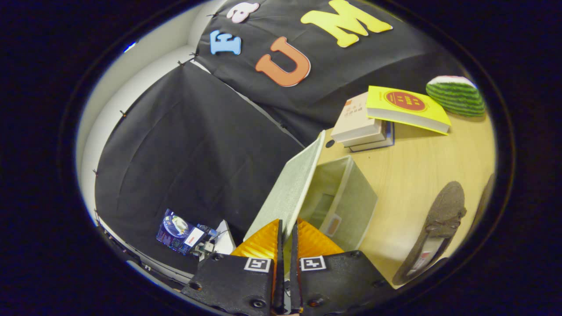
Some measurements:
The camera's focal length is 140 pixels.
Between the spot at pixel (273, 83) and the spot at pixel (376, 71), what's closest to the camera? The spot at pixel (376, 71)
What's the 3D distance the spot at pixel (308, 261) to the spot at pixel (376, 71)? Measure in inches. Approximately 26.5 inches
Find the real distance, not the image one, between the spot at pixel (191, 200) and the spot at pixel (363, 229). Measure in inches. Approximately 44.1 inches
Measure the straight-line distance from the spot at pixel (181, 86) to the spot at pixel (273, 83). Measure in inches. Approximately 33.3 inches
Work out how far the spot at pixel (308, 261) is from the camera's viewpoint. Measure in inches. Approximately 2.5 inches
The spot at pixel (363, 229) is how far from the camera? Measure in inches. Approximately 9.8 inches
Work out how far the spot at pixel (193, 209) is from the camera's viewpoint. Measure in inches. Approximately 35.8 inches
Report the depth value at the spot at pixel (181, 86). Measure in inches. Approximately 31.4 inches
